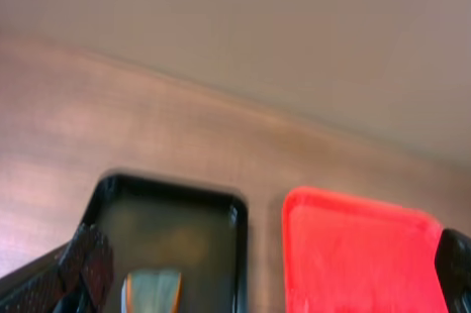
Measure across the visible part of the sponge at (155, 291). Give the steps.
True size: about 5.5 cm
Opposite edges: (122, 291), (179, 291)
Apparent size = 179 - 122 = 57 px
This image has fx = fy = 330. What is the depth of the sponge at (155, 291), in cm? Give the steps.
Depth = focal length * true size / apparent size = 330 * 5.5 / 57 = 31.8 cm
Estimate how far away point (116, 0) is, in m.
0.533
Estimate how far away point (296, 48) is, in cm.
58.2
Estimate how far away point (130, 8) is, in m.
0.541
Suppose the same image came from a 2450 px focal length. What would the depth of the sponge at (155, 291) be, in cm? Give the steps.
Depth = focal length * true size / apparent size = 2450 * 5.5 / 57 = 236.4 cm
